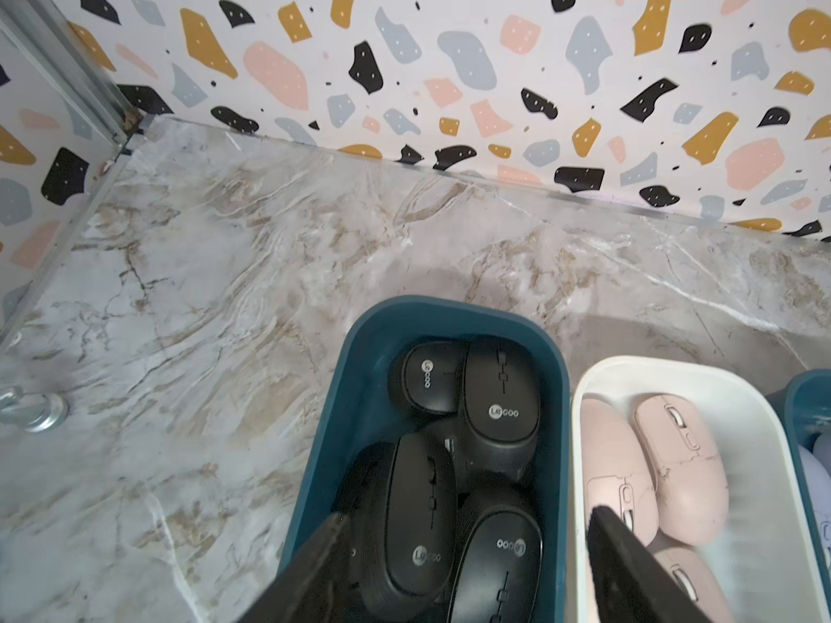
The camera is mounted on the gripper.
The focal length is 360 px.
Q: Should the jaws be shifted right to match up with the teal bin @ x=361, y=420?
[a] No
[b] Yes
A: a
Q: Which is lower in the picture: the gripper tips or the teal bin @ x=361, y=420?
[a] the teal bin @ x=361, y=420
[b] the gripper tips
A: b
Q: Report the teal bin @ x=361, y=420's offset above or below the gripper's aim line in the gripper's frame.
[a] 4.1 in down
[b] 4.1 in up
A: a
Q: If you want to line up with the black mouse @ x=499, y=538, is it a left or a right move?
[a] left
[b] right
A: b
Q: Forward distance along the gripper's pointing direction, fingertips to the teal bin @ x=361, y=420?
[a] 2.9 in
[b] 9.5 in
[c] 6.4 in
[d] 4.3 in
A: c
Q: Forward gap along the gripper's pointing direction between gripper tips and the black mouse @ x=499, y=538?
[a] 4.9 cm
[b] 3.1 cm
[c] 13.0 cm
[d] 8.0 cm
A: d
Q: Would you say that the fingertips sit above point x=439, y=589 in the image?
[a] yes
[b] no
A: a
